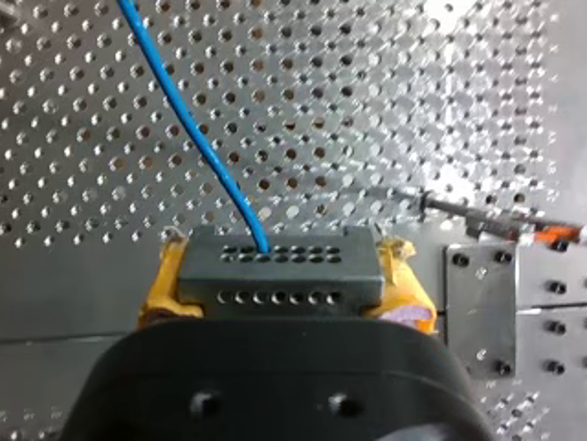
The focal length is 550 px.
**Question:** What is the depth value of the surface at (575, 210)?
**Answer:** 0.418m from the camera.

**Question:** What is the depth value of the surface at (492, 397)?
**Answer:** 0.429m from the camera.

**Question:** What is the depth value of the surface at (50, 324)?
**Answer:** 0.411m from the camera.

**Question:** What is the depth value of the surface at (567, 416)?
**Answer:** 0.433m from the camera.

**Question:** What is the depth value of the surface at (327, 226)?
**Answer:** 0.412m from the camera.

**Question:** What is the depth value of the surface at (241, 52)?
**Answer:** 0.396m from the camera.

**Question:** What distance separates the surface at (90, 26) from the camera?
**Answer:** Roughly 0.385m.

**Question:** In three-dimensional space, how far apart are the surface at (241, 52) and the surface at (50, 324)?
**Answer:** Around 0.245m, point to point.

